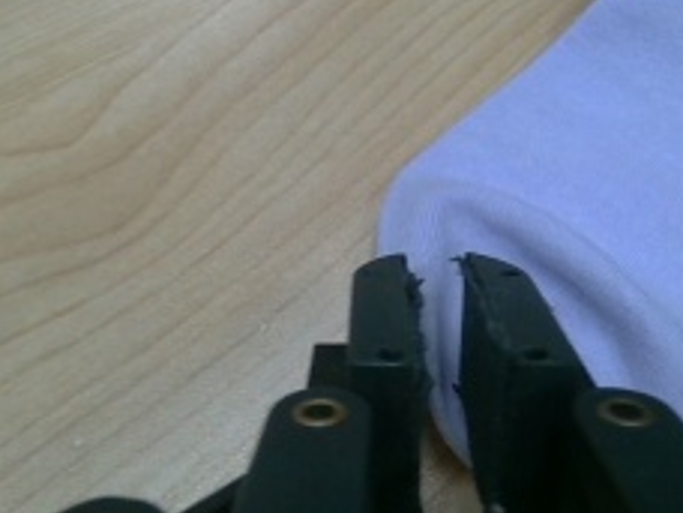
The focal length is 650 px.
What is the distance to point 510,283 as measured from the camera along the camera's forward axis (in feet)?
0.286

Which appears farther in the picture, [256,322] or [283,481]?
[256,322]

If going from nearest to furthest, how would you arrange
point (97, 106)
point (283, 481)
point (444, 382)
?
point (283, 481), point (444, 382), point (97, 106)

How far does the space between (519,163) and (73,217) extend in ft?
0.284

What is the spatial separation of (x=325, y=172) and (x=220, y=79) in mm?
34

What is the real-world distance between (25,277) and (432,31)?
10.4 cm

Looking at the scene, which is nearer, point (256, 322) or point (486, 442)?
point (486, 442)

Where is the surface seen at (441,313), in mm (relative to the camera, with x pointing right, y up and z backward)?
(15, -9, -98)

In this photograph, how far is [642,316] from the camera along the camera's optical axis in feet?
0.317

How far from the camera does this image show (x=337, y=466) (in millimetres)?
61

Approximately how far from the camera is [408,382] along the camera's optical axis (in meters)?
0.073

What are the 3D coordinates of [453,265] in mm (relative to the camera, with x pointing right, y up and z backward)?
(18, -1, -102)

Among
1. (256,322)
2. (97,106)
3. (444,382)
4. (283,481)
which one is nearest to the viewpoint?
(283,481)

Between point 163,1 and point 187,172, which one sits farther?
point 163,1

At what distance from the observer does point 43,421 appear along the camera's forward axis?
0.357ft

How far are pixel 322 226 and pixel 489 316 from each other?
0.054 m

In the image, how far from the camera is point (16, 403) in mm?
110

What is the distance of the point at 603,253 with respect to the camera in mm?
104

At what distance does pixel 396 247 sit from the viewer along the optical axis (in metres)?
0.106

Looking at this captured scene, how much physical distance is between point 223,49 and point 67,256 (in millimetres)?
60

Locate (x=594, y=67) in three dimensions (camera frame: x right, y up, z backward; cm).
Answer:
(5.6, 4.1, -14.1)

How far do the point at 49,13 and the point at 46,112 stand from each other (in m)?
0.030

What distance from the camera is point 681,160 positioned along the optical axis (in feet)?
0.406
